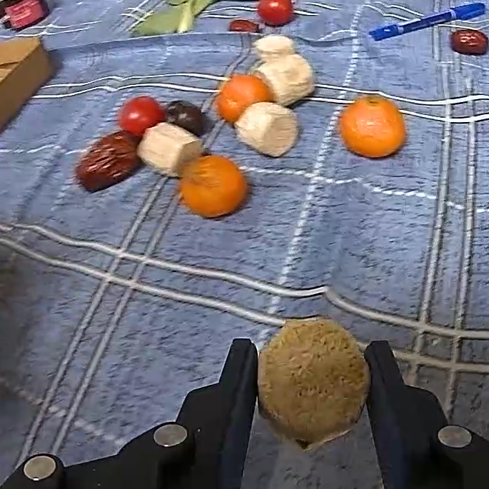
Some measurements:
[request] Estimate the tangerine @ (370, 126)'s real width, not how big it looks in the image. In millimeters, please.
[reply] Just about 34 millimeters.
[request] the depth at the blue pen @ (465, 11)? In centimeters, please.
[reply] It's about 34.4 centimeters away.
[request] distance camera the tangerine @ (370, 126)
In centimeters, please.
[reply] Around 22.3 centimeters.
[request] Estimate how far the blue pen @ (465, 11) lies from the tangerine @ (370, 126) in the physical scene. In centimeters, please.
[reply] My estimate is 22.2 centimeters.
